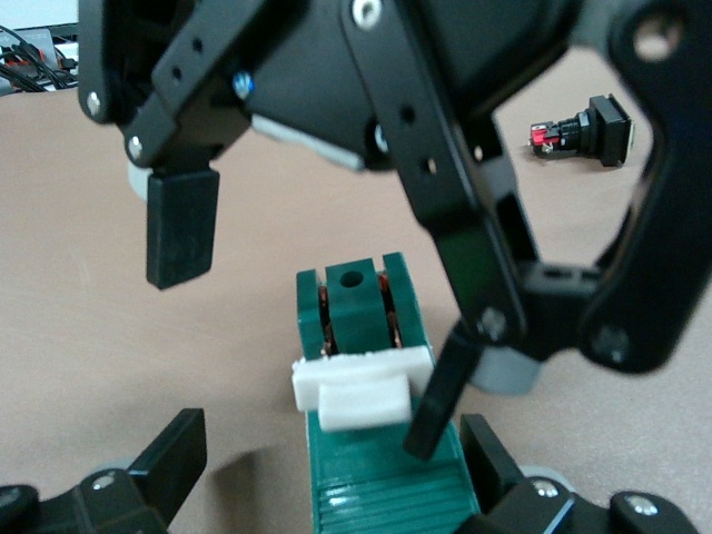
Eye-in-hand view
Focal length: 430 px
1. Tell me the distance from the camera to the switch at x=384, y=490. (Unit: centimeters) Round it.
12
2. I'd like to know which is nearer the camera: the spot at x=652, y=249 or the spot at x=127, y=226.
spot at x=652, y=249
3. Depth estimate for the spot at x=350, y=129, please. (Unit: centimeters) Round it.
9
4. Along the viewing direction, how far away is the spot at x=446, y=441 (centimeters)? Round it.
12
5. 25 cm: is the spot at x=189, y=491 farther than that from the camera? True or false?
False.
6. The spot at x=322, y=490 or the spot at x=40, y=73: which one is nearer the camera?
spot at x=322, y=490
